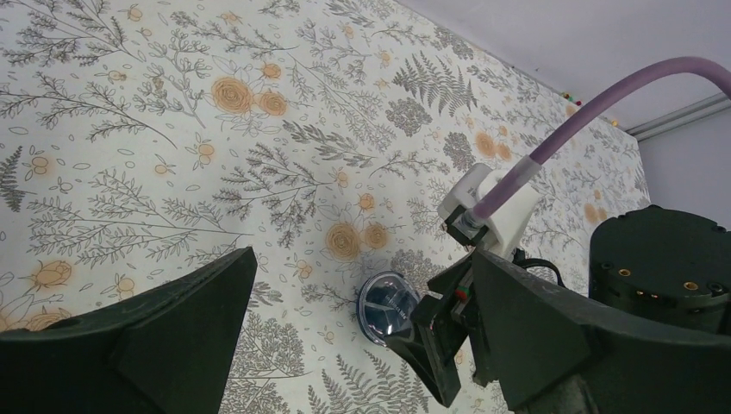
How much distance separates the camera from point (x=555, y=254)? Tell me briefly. The camera is 563 mm from point (x=555, y=254).
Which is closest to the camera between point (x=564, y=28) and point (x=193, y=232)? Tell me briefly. It's point (x=193, y=232).
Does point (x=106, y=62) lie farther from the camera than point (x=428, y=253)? No
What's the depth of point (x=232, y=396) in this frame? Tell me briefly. The depth is 294 mm.
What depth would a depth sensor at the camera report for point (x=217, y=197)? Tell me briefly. Around 329 mm.
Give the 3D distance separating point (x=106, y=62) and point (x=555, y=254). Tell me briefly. 600 mm or so.
